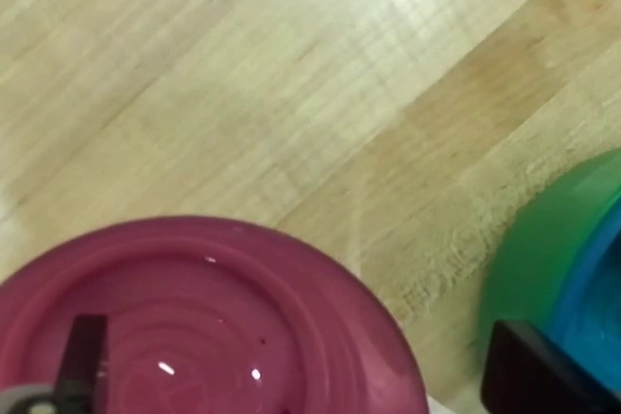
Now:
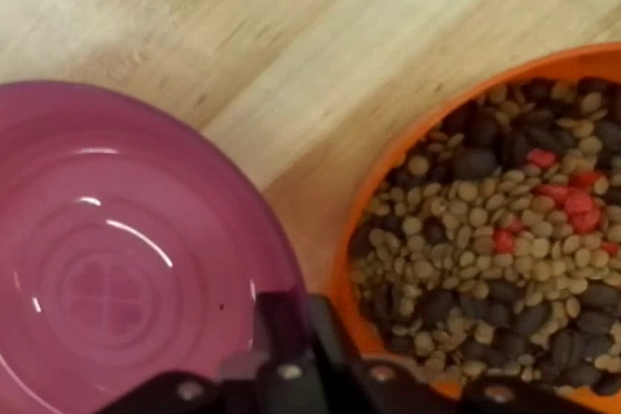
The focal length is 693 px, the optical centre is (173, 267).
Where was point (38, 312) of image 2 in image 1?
out of view
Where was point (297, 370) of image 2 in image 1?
on the gripper
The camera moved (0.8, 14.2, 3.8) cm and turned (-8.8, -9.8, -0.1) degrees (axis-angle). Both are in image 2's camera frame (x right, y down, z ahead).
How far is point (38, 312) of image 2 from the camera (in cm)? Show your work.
Match in image 1: out of view, so can't triangulate
Depth by eye: about 21.8 cm
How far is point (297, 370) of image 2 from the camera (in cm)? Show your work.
Match in image 1: it moves with the camera, so can't triangulate
Depth by eye: about 12.6 cm
